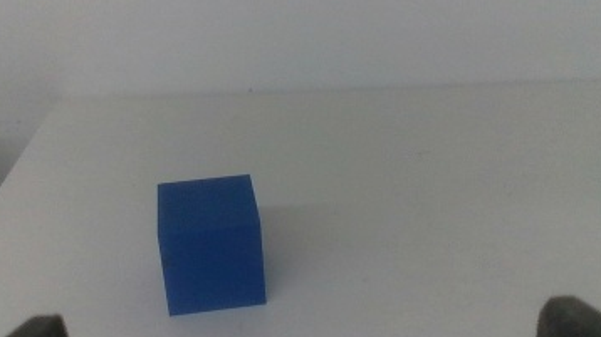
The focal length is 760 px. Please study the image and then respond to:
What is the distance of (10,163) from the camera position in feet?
2.236

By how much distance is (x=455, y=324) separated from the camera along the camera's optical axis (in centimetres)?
36.8

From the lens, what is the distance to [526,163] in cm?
51.3

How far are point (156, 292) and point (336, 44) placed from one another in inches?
11.59

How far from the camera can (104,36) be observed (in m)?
0.623

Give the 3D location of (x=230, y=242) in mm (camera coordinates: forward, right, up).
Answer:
(362, -33, -35)

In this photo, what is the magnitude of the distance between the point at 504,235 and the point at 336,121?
0.628 feet

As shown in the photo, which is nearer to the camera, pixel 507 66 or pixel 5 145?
pixel 507 66

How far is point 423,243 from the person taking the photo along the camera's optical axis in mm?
431

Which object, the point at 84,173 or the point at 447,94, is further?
the point at 447,94

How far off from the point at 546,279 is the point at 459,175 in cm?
12.1

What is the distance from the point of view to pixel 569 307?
4.42 inches

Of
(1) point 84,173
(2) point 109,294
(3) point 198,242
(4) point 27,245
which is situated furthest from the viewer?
(1) point 84,173

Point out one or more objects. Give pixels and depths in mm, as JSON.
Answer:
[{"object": "blue cube", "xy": [210, 247], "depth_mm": 362}]

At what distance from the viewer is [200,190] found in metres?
0.392

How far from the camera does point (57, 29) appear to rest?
62.1 centimetres

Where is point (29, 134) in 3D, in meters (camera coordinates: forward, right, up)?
(0.668, -0.238, 0.030)

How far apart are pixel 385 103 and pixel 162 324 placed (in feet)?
0.999
